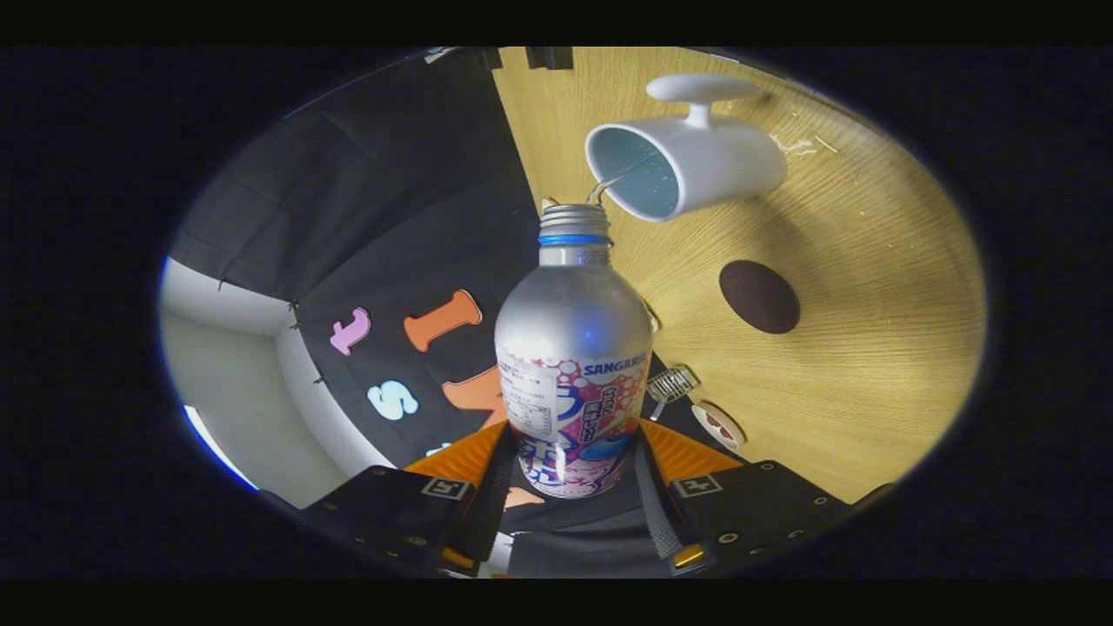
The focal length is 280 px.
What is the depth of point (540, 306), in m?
0.095
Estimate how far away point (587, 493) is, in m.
0.125
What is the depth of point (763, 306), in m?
0.185
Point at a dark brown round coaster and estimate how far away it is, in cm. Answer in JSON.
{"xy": [758, 296], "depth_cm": 18.3}
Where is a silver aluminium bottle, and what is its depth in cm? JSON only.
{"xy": [573, 348], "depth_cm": 9.1}
